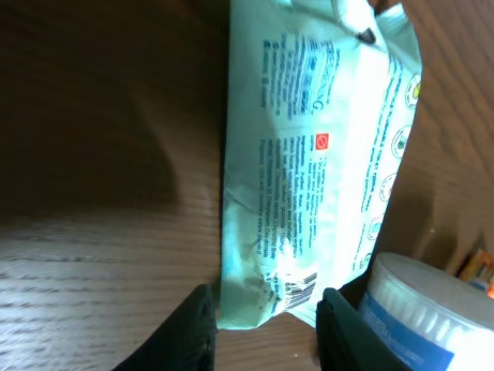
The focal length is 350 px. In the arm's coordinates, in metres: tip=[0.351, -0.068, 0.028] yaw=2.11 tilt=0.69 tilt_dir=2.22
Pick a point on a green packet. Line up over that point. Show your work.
Green packet: pixel (325, 65)
Going straight down, the gripper lands at: (194, 244)
Gap right in the picture: about 0.033 m
Gap up in the picture: about 0.061 m
Picture right, in the arm's axes = (cos(yaw), sin(yaw)) = (cos(2.11), sin(2.11)) = (-0.513, 0.858)
Picture up, in the arm's axes = (-sin(yaw), cos(yaw)) = (-0.858, -0.513)
Move = gap right * picture right + gap up * picture up = 0.033 * (-0.513, 0.858) + 0.061 * (-0.858, -0.513) = (-0.069, -0.003) m
New position = tip + move = (0.351, -0.068) + (-0.069, -0.003) = (0.282, -0.071) m
Length of the move = sqrt((-0.069)^2 + (-0.003)^2) = 0.069 m
Lined up before moving (within 0.02 m)? 0.069 >= 0.02, so no
